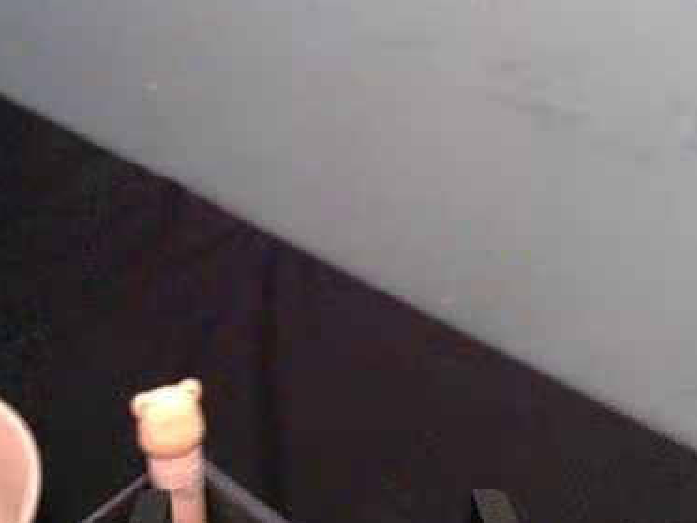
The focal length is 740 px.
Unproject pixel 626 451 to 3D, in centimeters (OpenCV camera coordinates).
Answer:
(15.8, 10.9, 43.1)

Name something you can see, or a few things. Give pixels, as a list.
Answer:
- spoon (180,488)

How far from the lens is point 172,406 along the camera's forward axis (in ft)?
0.676

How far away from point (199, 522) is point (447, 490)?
19.9cm

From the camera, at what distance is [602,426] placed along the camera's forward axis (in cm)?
44.5

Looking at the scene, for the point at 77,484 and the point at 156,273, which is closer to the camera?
the point at 77,484

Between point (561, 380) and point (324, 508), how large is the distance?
0.194 m

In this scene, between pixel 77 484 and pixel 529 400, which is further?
pixel 529 400

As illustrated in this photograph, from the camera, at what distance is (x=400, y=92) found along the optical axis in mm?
463

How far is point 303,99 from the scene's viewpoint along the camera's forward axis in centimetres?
50.9

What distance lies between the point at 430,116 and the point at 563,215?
99 mm

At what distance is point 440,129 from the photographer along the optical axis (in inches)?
18.07

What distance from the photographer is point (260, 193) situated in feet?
1.873

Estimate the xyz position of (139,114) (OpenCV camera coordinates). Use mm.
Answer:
(-178, -125, 615)

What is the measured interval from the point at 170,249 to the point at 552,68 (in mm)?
289

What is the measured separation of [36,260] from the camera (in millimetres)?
508

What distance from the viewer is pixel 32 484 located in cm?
27.6

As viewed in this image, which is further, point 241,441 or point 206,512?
point 241,441
